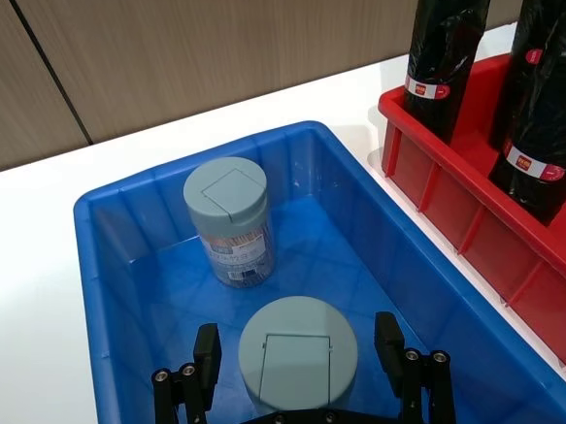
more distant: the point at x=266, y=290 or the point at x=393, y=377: the point at x=266, y=290
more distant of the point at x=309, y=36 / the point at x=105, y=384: the point at x=309, y=36
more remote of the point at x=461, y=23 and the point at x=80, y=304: the point at x=80, y=304
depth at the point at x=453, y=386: 21 cm
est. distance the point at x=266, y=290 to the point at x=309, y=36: 29 cm
